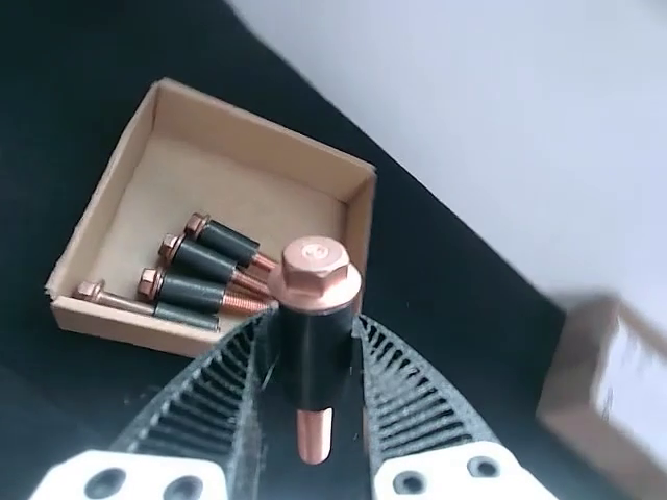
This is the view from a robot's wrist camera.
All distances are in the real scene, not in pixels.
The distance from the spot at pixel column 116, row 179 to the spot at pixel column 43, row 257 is 58 mm.
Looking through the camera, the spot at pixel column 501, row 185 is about 381 mm away.
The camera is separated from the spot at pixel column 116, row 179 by 272 mm.
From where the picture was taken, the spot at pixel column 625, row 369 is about 362 mm away.
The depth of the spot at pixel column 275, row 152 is 334 mm.
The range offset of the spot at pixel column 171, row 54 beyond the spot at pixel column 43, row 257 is 105 mm.
